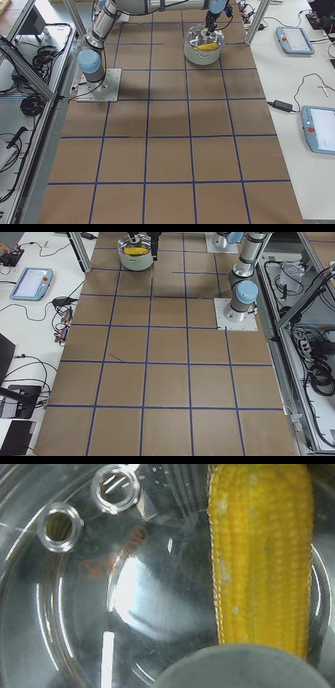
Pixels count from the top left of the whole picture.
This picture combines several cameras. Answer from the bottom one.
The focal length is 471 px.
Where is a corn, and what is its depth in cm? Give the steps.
Location: (259, 560)
Opposite edges: (212, 553), (311, 549)
Size in the image = √((311 − 212)² + (553 − 549)²) = 99 px
Physical size ≈ 4.8 cm
Distance = focal length × physical size / size in the image = 471 × 4.8 / 99 = 22.8 cm
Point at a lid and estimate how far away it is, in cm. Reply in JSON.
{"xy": [12, 672], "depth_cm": 21.3}
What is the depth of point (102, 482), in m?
0.20
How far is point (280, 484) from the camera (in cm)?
20.8
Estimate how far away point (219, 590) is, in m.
0.24
